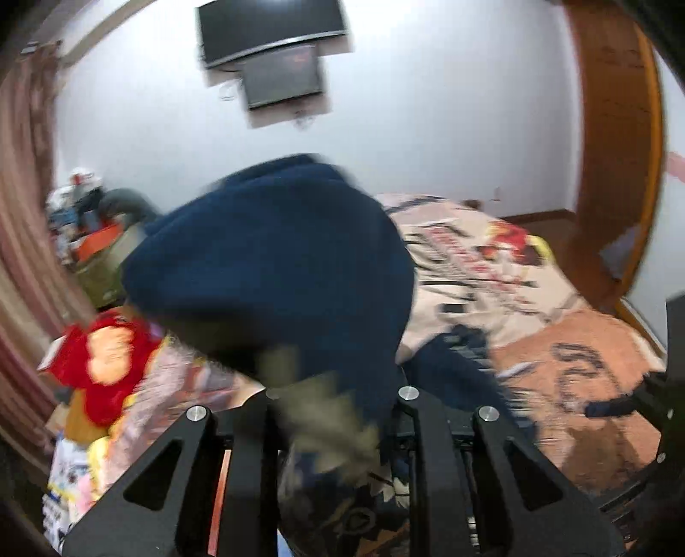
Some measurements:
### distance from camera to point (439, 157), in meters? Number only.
1.36

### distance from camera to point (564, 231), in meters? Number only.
1.46

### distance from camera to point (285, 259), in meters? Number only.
0.06

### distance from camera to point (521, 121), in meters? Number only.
1.22

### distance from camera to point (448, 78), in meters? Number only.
1.08

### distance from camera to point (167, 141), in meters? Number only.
1.10

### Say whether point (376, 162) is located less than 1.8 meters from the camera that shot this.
Yes

